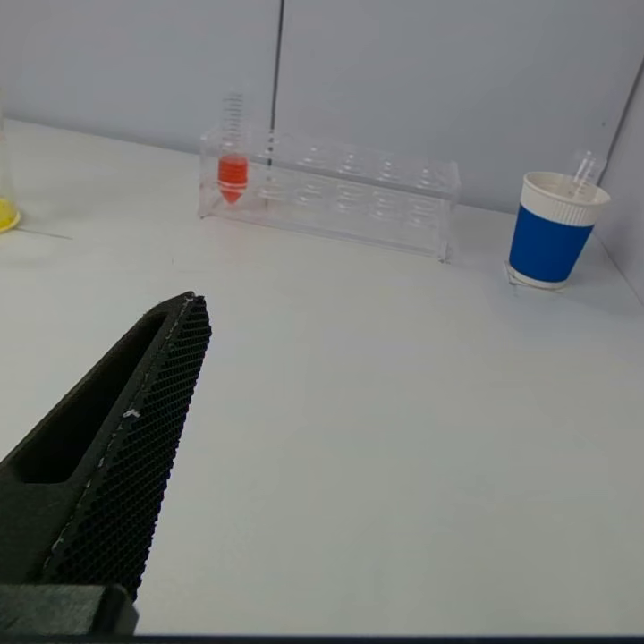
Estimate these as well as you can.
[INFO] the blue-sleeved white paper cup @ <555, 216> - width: 62 millimetres
